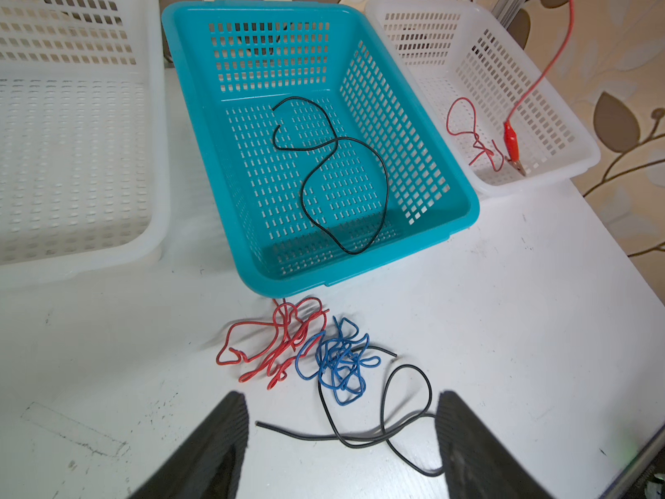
What forward distance along the gripper's axis separates the fingertips from the teal basket at (291, 287)? 0.122 meters.
if the hand moves 0.09 meters straight ahead, does it still fall short of the blue knot at (339, 362)
Yes or no? Yes.
Estimate depth: the red knot at (273, 340). 0.275 meters.
How big is the sideways gap from the hand to the red knot at (273, 340), and which way? Left: 0.069 meters.
